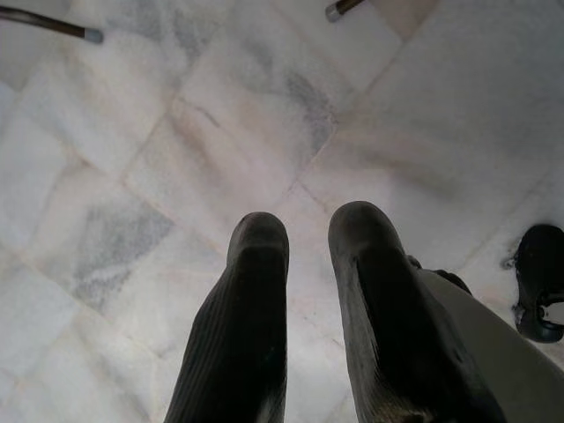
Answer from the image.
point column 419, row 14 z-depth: 61 cm
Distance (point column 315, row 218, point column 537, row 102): 42 cm
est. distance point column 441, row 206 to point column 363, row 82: 26 cm
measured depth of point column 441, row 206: 62 cm
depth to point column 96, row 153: 71 cm
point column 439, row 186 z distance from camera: 62 cm
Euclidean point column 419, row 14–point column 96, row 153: 65 cm
